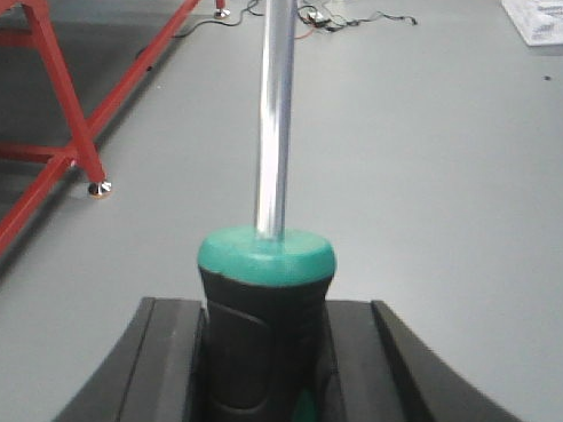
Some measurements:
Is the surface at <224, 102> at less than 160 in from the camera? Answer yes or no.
yes
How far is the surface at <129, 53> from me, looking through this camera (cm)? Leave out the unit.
265.9
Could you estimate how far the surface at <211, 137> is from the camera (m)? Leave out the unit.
2.083
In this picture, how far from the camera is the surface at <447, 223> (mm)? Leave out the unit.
1700
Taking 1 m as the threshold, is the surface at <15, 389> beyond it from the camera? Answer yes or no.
yes
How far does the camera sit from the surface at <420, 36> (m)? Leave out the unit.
2.569
